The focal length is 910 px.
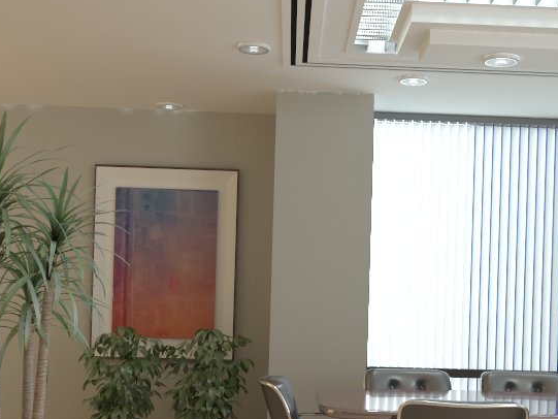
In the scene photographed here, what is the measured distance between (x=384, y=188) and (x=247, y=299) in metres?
1.60

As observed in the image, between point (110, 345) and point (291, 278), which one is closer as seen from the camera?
point (291, 278)

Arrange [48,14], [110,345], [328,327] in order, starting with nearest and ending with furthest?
[48,14]
[328,327]
[110,345]

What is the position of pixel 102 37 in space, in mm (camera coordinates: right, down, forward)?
(-1164, -1127, 6274)

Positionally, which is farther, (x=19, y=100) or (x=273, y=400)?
(x=19, y=100)

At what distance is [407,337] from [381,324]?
270mm

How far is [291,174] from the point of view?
7.45 m

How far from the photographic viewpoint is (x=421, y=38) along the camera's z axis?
5622mm

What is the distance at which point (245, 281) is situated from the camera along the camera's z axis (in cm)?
829

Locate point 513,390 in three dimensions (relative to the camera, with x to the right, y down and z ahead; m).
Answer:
(1.73, 1.34, 6.56)

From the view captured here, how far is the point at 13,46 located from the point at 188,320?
285 cm

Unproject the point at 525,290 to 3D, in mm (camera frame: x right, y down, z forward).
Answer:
(2224, 726, 8074)

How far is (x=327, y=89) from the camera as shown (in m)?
7.42

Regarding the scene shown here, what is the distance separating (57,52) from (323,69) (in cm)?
190

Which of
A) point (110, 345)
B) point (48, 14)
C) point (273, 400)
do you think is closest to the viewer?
point (273, 400)

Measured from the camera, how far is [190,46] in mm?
6399

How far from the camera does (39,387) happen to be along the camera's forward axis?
3.58 meters

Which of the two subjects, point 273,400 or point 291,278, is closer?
point 273,400

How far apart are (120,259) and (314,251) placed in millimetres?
1941

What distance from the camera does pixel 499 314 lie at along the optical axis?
806 centimetres

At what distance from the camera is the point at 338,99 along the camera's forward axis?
7510mm

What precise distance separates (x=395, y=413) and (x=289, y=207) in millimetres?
2913

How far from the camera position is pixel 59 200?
360 centimetres
